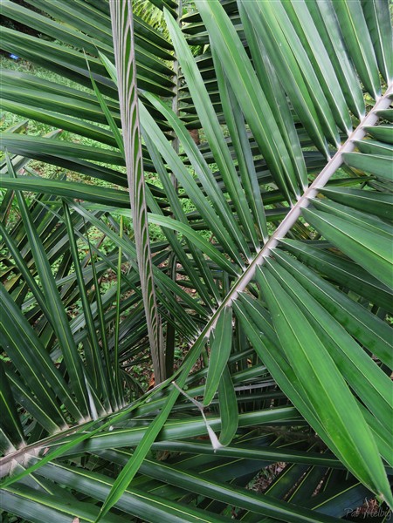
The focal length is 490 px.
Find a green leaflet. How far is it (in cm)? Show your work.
Location: (218, 353)
Edge pixels: (207, 404), (229, 307)
Span in pixels = √((229 - 207)² + (404 - 307)²) = 99 px
Physical span ≈ 19.0 cm
Distance = focal length · physical span / span in pixels = 490 · 19.0 / 99 = 94.0 cm
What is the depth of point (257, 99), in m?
1.02
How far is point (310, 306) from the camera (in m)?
0.83
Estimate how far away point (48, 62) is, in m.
1.23
